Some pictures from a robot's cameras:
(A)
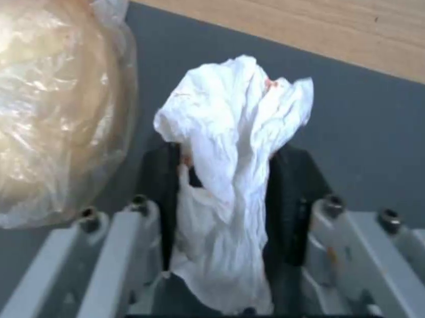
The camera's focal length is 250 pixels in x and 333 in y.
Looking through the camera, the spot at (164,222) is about three inches away.
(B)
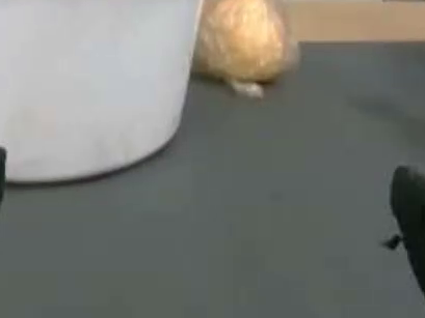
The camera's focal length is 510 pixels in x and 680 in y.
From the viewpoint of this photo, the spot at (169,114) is twelve inches away.
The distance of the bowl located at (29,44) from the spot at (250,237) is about five inches.
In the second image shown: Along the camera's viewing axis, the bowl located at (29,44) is nine inches out.
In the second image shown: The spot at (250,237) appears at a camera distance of ten inches.
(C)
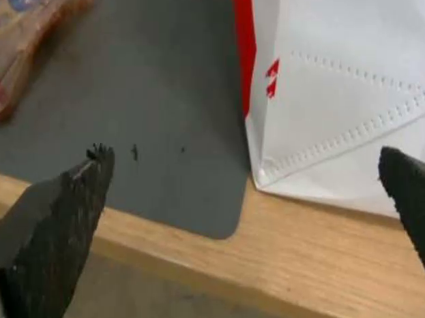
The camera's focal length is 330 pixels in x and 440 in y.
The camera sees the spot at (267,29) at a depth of eight inches.
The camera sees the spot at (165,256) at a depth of ten inches.
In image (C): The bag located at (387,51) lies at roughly seven inches from the camera.
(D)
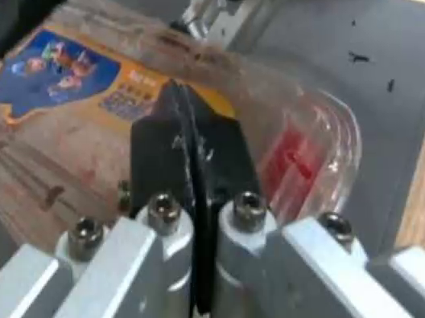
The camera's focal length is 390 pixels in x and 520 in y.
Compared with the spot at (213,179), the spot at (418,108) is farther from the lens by five inches.
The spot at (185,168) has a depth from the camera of four inches.
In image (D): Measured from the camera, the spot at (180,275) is four inches away.
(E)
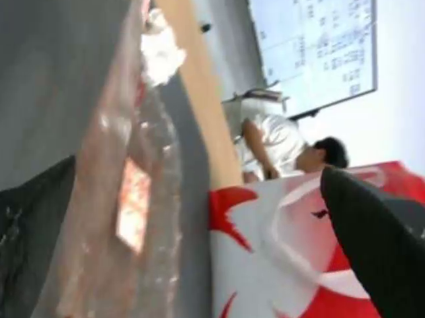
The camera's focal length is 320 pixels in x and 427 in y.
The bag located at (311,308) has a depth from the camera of fourteen inches.
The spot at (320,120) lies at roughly one hundred thirty-two inches from the camera.
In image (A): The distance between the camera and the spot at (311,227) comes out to three inches.
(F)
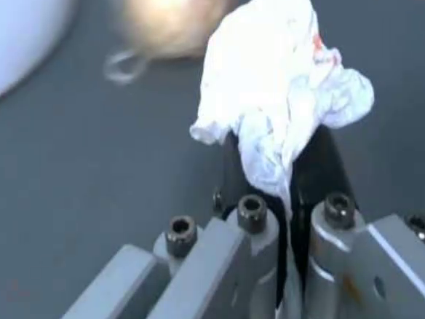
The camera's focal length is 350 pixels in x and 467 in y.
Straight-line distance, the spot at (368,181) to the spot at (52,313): seven inches.
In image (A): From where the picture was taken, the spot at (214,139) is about four inches away.
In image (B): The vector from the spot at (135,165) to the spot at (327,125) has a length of six inches.
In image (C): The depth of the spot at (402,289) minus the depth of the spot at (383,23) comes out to two inches.
